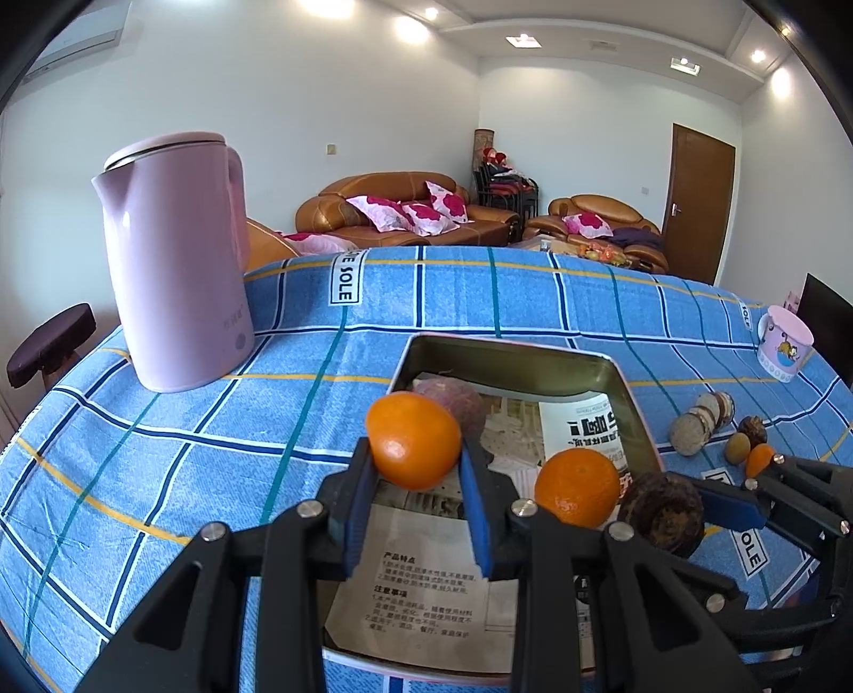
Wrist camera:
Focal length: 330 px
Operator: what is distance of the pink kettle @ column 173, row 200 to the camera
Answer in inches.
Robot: About 6.7 in
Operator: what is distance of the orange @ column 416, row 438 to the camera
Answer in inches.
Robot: About 4.1 in
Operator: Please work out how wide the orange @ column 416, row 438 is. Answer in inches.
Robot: About 1.2 in
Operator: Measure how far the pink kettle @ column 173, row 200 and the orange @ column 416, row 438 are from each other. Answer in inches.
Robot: About 9.6 in
